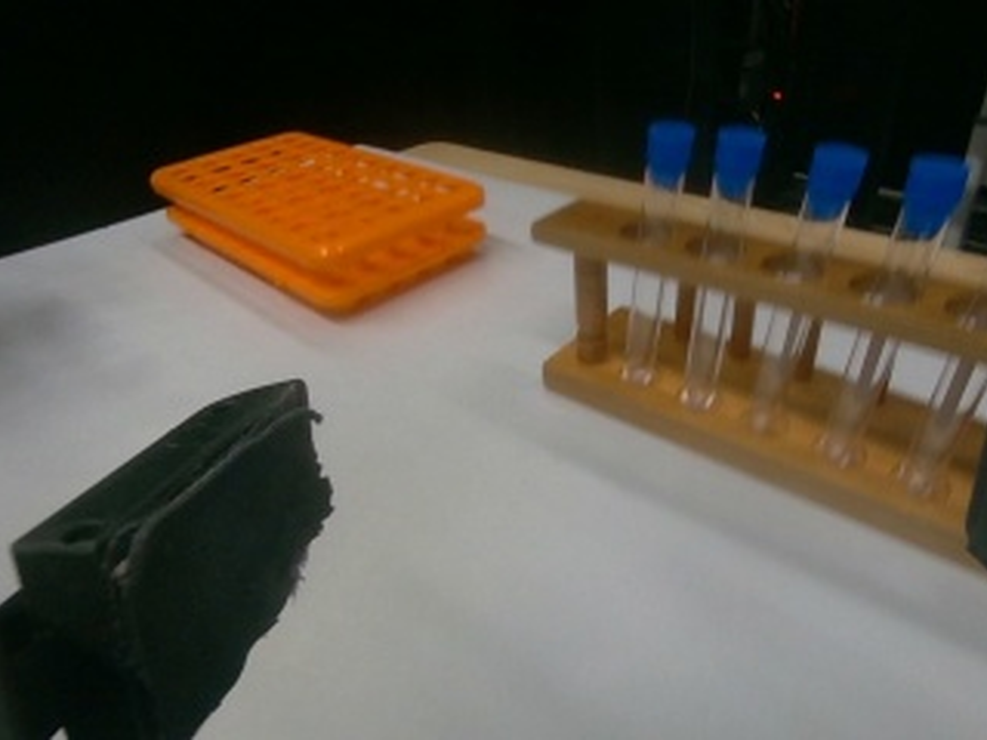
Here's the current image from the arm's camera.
Before I go further, how long is the blue screw cap at (939, 174)? Answer: approx. 22 mm
